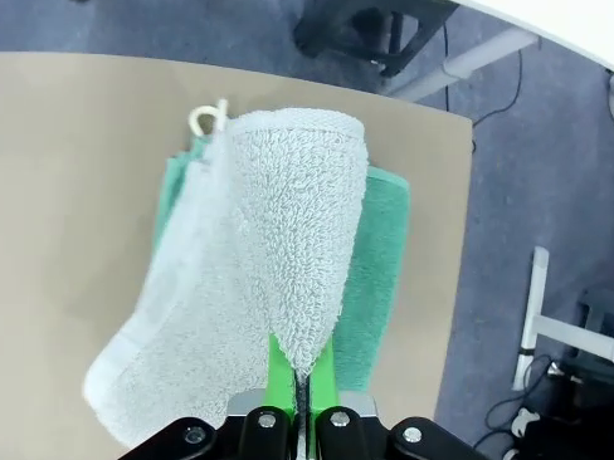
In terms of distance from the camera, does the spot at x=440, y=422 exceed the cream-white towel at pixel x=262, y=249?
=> Yes.
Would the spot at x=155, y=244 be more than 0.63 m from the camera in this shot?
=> No.
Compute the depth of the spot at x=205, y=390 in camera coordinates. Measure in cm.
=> From the lens, the spot at x=205, y=390 is about 22.1 cm away.
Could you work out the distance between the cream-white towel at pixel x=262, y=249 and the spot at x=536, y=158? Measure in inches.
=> The cream-white towel at pixel x=262, y=249 and the spot at x=536, y=158 are 60.7 in apart.
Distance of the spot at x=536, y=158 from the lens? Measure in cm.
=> The distance between the lens and the spot at x=536, y=158 is 142.6 cm.
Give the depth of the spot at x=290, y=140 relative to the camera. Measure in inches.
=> The camera is separated from the spot at x=290, y=140 by 5.2 in.
